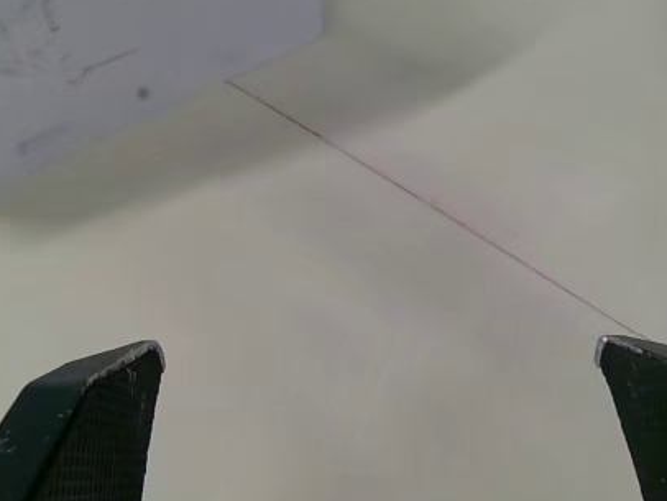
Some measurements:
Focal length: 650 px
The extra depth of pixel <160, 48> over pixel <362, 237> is 4.3 centimetres.
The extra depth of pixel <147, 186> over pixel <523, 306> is 4.4 centimetres.
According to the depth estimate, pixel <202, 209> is 24.5 centimetres from the camera.
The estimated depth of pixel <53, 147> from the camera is 26.5 centimetres.
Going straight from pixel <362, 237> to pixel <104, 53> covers 12.8 centimetres.
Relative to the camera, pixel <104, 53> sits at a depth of 26.1 centimetres.
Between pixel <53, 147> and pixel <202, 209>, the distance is 7.3 centimetres.
